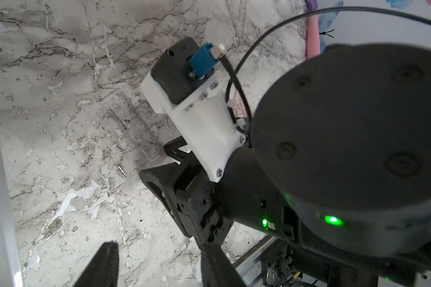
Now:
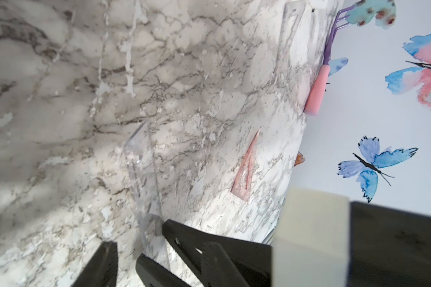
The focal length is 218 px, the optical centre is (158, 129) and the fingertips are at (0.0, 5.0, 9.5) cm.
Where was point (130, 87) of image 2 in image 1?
[112, 64]
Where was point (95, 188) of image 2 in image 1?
[108, 118]
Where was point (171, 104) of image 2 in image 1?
[142, 70]
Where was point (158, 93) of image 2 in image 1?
[131, 65]
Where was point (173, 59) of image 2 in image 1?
[134, 46]
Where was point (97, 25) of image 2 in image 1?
[87, 40]
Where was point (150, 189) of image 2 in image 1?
[144, 122]
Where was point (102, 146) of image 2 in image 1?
[106, 95]
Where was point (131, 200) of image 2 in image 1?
[133, 127]
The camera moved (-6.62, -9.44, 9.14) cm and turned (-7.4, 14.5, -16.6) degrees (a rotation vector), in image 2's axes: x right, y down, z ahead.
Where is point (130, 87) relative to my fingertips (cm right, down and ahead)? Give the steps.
Same point in image 1: (112, 64)
Lens distortion: small
Corrected for the turn = (112, 64) rotated by (7.4, -14.5, 16.6) degrees = (75, 4)
Disparity in y = 4 - 87 = -83 px
Pixels from centre = 4 - 129 = -125 px
Depth = (focal length · move down - pixels from centre · move ahead) / disparity = (218 · (-9.44) - (-125) · 9.14) / (-83) = (-2057.92 - (-1142.5)) / (-83) = -915.42 / (-83) = 11.0 cm
Right of the camera = (x - centre x) · depth / focal length = (130 - 158) · 11.0 / 218 = -1.4 cm
Down from the camera = (y - centre y) · depth / focal length = (87 - 129) · 11.0 / 218 = -2.1 cm
Offset = (right, down, depth) - fingertips = (-1.4, -2.1, 11.0) - (0.0, 5.0, 9.5) = (-1.4, -7.1, 1.5) cm
Would closing now pinch that exact spot? no
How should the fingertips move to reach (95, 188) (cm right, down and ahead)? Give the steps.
Same point in image 1: (108, 118)
Lens distortion: small
Corrected for the turn = (108, 118) rotated by (7.4, -14.5, 16.6) degrees = (54, 63)
Disparity in y = 63 - 188 = -125 px
Pixels from centre = 63 - 129 = -66 px
Depth = (focal length · move down - pixels from centre · move ahead) / disparity = (218 · (-9.44) - (-66) · 9.14) / (-125) = (-2057.92 - (-603.24)) / (-125) = -1454.68 / (-125) = 11.6 cm
Right of the camera ≈ -3.4 cm
Down from the camera ≈ 3.0 cm
Offset = (right, down, depth) - fingertips = (-3.4, 3.0, 11.6) - (0.0, 5.0, 9.5) = (-3.4, -2.0, 2.1) cm
Would closing now pinch that exact spot? no
